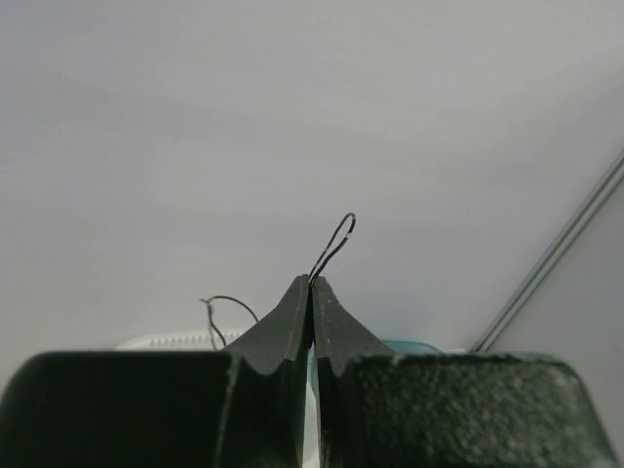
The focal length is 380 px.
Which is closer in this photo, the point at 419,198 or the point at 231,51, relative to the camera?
the point at 231,51

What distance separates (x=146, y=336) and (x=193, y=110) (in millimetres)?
412

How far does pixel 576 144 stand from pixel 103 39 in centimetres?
83.2

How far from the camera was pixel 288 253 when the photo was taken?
67.7cm

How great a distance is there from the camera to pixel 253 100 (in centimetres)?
50.3

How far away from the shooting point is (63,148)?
0.460 m

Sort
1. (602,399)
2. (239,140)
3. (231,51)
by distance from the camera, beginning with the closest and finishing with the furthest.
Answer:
(231,51), (239,140), (602,399)

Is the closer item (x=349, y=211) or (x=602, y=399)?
(x=349, y=211)

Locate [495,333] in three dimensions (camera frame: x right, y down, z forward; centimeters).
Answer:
(51.6, 26.7, 108.1)

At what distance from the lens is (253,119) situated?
51.7cm

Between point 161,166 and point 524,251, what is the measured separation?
0.828 metres

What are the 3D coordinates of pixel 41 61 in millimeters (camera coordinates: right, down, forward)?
(-293, -191, 405)

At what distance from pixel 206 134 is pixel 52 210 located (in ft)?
0.738

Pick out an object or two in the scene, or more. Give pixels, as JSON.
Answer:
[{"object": "cable", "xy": [337, 237]}]

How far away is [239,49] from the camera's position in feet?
1.515

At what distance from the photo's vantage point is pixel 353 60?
51.7 centimetres

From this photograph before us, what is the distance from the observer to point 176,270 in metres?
0.618

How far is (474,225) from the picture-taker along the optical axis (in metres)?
0.802
